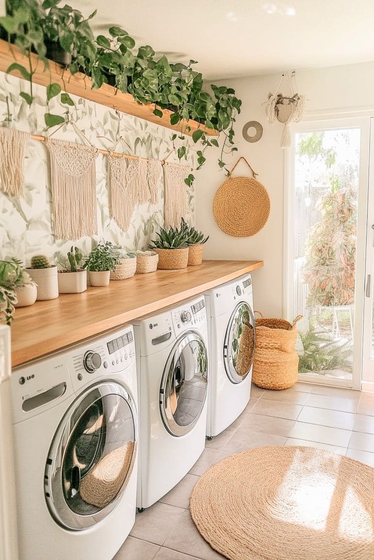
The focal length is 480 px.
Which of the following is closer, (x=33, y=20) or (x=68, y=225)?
(x=33, y=20)

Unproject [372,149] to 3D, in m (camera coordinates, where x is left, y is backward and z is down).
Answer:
(-1.34, -3.45, -0.95)

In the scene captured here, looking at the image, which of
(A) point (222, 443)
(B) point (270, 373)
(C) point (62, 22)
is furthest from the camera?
(B) point (270, 373)

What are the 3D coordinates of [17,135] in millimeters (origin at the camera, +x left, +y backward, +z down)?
(752, -2121, -641)

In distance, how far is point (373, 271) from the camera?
11.6 feet

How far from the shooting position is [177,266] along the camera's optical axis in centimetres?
327

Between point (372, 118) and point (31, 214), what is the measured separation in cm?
251

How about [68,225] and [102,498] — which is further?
[68,225]

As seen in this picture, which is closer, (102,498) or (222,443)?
(102,498)

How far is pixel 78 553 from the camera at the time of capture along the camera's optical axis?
5.26 feet

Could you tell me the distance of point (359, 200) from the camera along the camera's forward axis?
3512 millimetres

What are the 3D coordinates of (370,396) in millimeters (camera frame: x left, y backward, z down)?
(-1362, -3543, 864)

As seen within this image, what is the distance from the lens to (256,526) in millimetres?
2070

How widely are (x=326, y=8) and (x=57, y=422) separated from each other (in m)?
2.30

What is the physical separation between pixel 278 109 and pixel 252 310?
1.49 meters

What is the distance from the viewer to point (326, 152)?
3.59m

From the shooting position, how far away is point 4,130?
2055mm

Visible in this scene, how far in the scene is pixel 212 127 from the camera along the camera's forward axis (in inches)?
138

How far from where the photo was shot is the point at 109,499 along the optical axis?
1.76 m

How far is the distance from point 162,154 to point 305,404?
206cm

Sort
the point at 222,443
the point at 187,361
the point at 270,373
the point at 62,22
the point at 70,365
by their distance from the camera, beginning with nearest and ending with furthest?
the point at 70,365 < the point at 62,22 < the point at 187,361 < the point at 222,443 < the point at 270,373

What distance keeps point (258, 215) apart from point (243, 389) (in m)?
1.40

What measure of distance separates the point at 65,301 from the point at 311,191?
7.44ft
